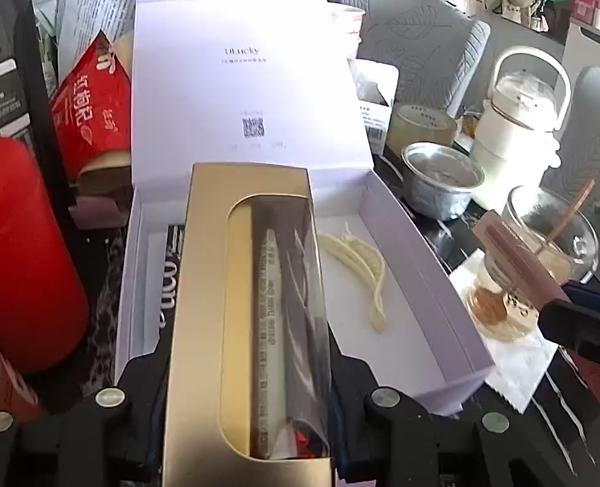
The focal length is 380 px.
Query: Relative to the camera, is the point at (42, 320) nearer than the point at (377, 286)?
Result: yes
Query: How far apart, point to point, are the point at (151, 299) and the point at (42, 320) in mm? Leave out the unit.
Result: 88
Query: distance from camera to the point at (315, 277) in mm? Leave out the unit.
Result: 99
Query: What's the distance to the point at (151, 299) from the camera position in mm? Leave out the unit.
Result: 271
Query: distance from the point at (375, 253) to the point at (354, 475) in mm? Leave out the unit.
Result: 259
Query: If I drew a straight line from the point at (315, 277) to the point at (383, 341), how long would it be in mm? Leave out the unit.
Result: 203
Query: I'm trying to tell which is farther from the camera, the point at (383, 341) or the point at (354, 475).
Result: point at (383, 341)
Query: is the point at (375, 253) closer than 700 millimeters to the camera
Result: yes
